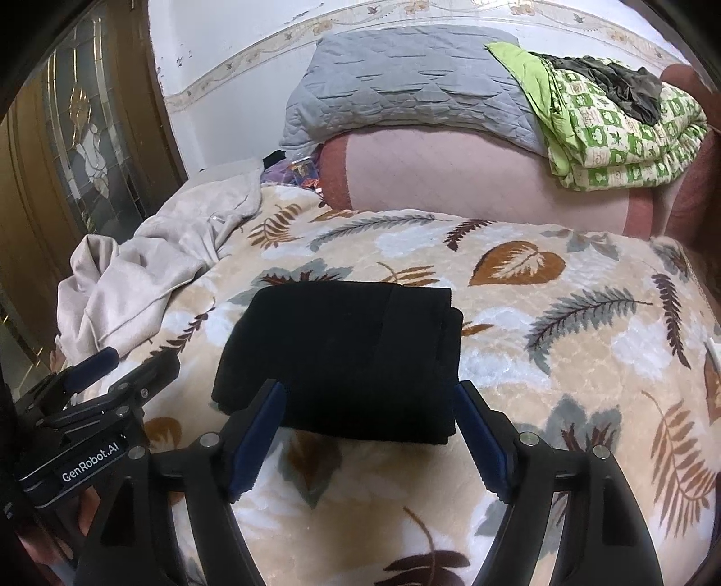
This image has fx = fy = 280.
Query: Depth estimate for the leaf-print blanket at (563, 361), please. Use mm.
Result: Roughly 227 millimetres.
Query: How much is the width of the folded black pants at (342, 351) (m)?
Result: Roughly 0.142 metres.
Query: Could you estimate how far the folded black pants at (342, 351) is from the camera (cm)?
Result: Roughly 21.9 centimetres.
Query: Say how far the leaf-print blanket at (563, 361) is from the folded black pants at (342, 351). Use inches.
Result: Roughly 8.6 inches.
